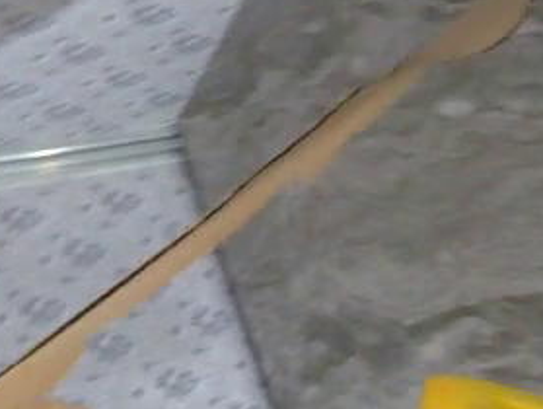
<question>Estimate the distance from the camera to the thin sheet @ 316,148. Give it in mm.</question>
<answer>Looks like 720 millimeters.</answer>
<question>Estimate the distance from the camera to the surface at 419,320. Give it in mm.</question>
<answer>About 640 millimeters from the camera.</answer>
<question>Along the viewing direction, how far away is the surface at 259,347, in mm?</question>
<answer>893 millimeters, roughly.</answer>
<question>does the surface at 398,223 sit closer to the lens than the surface at 471,67 does
(yes/no)</question>
<answer>no</answer>
